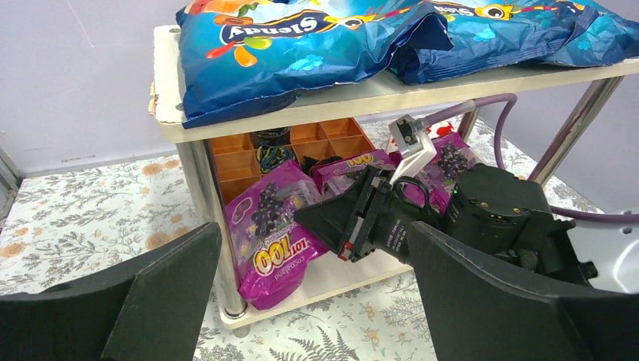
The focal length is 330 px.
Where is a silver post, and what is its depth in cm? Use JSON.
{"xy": [569, 131], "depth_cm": 41.5}
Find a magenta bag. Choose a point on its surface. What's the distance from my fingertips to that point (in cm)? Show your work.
Where the fingertips would meet: pixel (316, 225), depth ~ 14.9 cm
Magenta bag: pixel (276, 247), depth ~ 38.9 cm
Forward = object depth - fingertip depth = 38.9 - 14.9 = 24.0 cm
Right of the fingertips ~ -5.2 cm
Down from the fingertips ~ 5.8 cm
Distance = sqrt(forward**2 + right**2 + down**2) = sqrt(24.0**2 + (-5.2)**2 + 5.8**2) = 25.2 cm
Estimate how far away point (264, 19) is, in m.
0.24
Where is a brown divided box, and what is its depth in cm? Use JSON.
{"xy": [329, 138], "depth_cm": 78.1}
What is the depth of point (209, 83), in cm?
19.4
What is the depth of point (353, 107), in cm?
24.4
